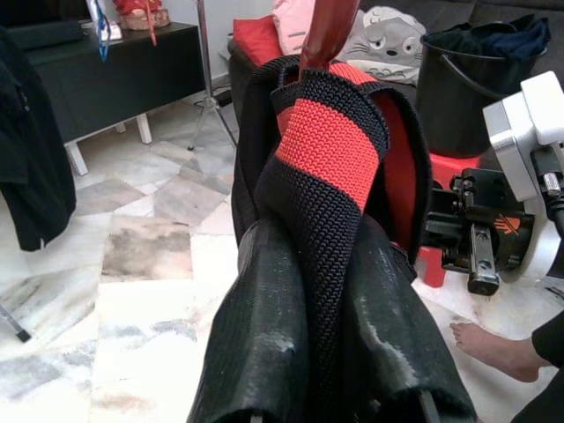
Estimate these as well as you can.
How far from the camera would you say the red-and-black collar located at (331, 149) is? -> ~7 centimetres
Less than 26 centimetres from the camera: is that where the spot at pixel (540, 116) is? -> Yes
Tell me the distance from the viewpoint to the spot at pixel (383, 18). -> ~143 centimetres
